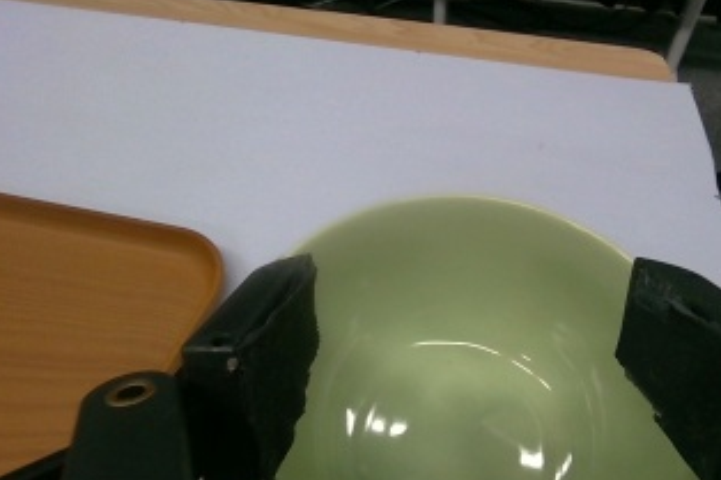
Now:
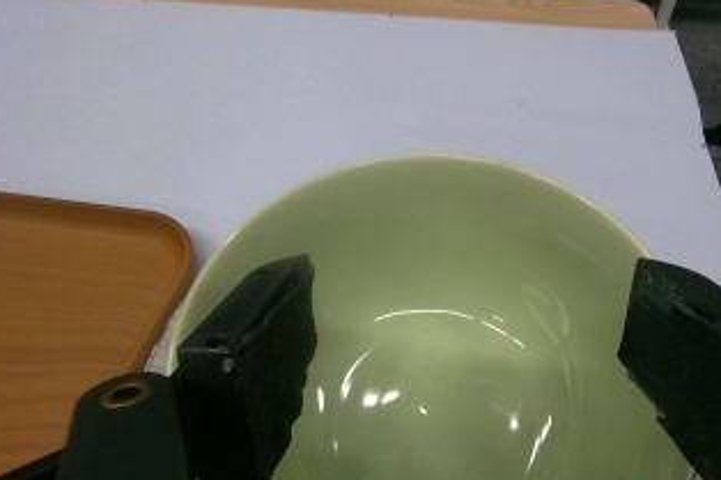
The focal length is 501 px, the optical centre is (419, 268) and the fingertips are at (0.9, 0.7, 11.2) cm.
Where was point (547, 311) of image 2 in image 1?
[572, 349]
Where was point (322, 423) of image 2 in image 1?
[349, 447]
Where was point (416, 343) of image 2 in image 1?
[439, 373]
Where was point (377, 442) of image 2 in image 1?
[401, 468]
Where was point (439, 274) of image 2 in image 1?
[467, 308]
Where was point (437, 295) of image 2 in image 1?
[459, 328]
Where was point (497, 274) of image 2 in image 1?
[522, 310]
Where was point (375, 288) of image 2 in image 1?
[400, 318]
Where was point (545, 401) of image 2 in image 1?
[565, 439]
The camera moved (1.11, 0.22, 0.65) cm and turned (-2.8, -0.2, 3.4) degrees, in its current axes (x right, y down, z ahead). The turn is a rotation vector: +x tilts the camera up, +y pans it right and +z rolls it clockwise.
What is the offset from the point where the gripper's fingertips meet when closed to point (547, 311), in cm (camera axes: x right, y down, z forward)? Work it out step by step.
Same point in image 1: (572, 349)
Lens distortion: small
Without the rotation = (572, 349) rotated by (2.8, 0.2, -3.4) degrees = (577, 315)
Shift in x = 577 - 547 = 30 px
Pixels from centre = 577 - 419 = 158 px
Depth = (focal length × move right - pixels from centre × move ahead) / shift = (501 × 1.11 - 158 × 0.65) / 30 = (556.11 - 102.7) / 30 = 453.41 / 30 = 15.1 cm
Right of the camera = (x - centre x) × depth / focal length = (547 - 419) × 15.1 / 501 = 3.9 cm
Down from the camera = (y - centre y) × depth / focal length = (311 - 268) × 15.1 / 501 = 1.3 cm
From the fingertips = (right, down, depth) - fingertips = (3.9, 1.3, 15.1) - (0.9, 0.7, 11.2) = (3.0, 0.6, 3.9) cm
Would the fingertips close on that exact spot? no
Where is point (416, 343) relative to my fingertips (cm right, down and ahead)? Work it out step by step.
Same point in image 1: (439, 373)
Lens distortion: small
Without the rotation = (439, 373) rotated by (2.8, 0.2, -3.4) degrees = (446, 346)
Shift in x = 446 - 416 = 30 px
Pixels from centre = 446 - 419 = 27 px
Depth = (focal length × move right - pixels from centre × move ahead) / shift = (501 × 1.11 - 27 × 0.65) / 30 = (556.11 - 17.55) / 30 = 538.56 / 30 = 18.0 cm
Right of the camera = (x - centre x) × depth / focal length = (416 - 419) × 18.0 / 501 = -0.1 cm
Down from the camera = (y - centre y) × depth / focal length = (343 - 268) × 18.0 / 501 = 2.7 cm
From the fingertips = (right, down, depth) - fingertips = (-0.1, 2.7, 18.0) - (0.9, 0.7, 11.2) = (-1.0, 2.0, 6.8) cm
Would the fingertips close on that exact spot? no
